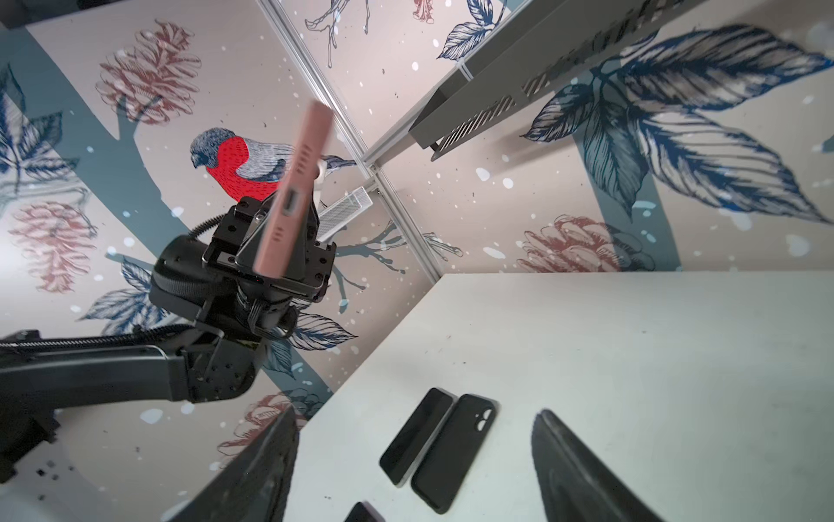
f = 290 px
What is the projected distance from the fingertips to the pink phone case at column 291, row 205 along the approach direction?
(A) 2.1 in
(B) 3.8 in
(C) 1.1 in
(D) 0.6 in
A
Moving forward 20 in along where it's aimed, does the hand stay short of the black phone at column 450, row 455?
(A) Yes
(B) No
B
For alignment with the pink phone case at column 291, row 205, is a rightward move of the end effector required?
(A) No
(B) Yes
A
I'm trying to aim at the black phone at column 450, row 455 — tell me the sideways and up/down shift.
(A) 2.1 in left, then 13.4 in up
(B) 2.1 in right, then 13.4 in up
(C) 2.1 in left, then 13.4 in down
(D) 2.1 in right, then 13.4 in down
D
how far up or down should you move the gripper, in its own frame, to line up on the pink phone case at column 291, row 205?
(A) 2.0 in up
(B) 2.0 in down
A
